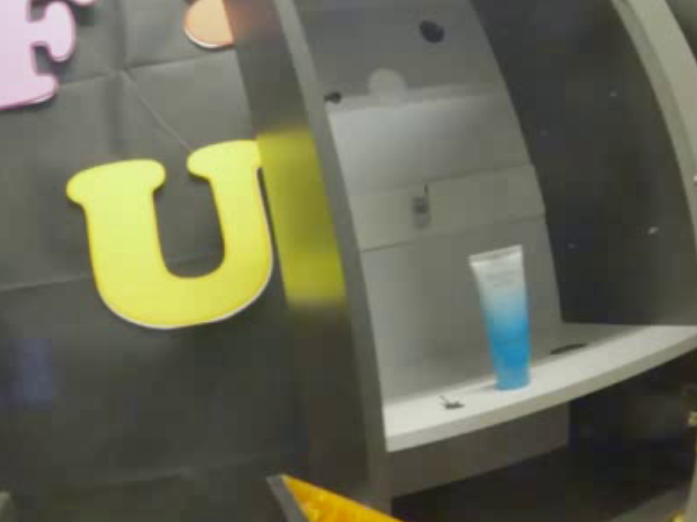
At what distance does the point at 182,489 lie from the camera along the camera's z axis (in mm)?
915

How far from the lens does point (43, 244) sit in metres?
0.89

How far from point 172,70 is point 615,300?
90.1 centimetres

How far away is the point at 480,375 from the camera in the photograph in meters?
0.65

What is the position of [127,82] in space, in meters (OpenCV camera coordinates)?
(-0.411, -0.394, 0.988)

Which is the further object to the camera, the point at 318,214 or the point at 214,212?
the point at 214,212

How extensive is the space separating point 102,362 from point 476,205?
0.68m

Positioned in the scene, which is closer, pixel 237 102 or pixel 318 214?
pixel 318 214

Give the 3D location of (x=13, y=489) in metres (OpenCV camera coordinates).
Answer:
(-0.559, 0.495, 0.829)

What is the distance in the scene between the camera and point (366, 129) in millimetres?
819

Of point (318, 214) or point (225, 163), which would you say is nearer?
point (318, 214)

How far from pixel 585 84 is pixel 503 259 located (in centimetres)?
32.1

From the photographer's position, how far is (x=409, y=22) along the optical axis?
851mm

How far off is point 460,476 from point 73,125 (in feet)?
3.17

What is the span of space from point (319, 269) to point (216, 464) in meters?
0.63

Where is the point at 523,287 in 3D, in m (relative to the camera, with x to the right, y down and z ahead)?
(0.178, 0.032, 0.556)

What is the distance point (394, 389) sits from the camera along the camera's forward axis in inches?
26.33

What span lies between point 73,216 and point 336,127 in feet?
1.63

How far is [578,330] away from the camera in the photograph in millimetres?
768

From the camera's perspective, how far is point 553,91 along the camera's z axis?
2.474ft

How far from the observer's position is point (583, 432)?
0.80 m
